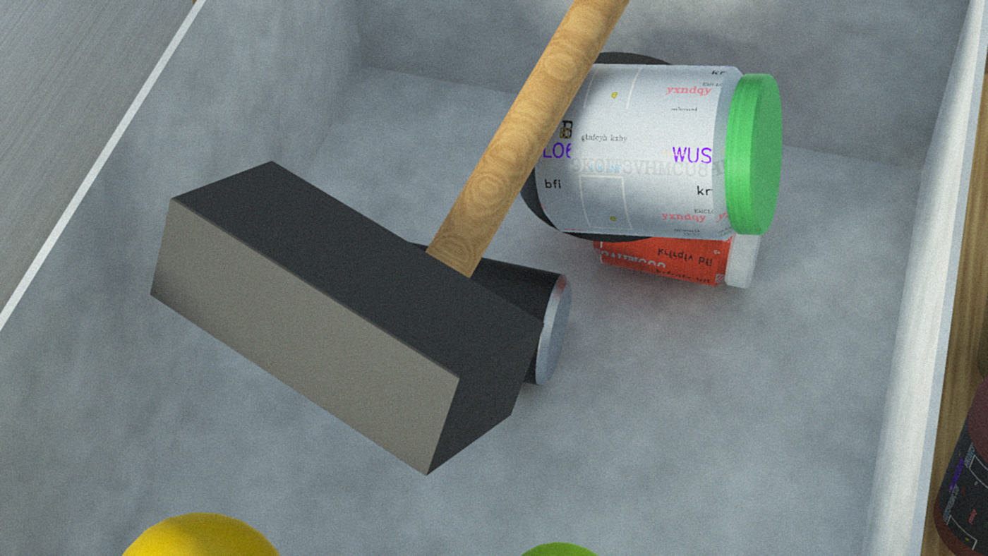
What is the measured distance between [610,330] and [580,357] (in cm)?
2.8

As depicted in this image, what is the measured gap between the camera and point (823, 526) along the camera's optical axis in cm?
85.9

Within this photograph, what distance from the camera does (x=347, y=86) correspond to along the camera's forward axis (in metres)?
1.08

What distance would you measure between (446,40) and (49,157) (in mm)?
292

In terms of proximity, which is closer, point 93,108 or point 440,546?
point 440,546

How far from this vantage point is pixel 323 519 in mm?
867

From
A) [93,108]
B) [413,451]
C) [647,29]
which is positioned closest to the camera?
[413,451]

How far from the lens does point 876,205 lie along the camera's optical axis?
1011mm

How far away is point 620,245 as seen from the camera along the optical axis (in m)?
0.94

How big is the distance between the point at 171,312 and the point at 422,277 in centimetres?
20.8

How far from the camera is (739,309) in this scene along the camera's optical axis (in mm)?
958

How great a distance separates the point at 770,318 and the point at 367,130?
304 mm

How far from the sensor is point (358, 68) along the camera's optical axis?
109.7 cm

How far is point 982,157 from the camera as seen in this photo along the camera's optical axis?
104.1cm

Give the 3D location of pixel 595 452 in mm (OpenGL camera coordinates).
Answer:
(58, -100, -893)

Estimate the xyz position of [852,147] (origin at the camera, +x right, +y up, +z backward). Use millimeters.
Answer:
(237, 86, -1032)

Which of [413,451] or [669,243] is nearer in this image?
[413,451]
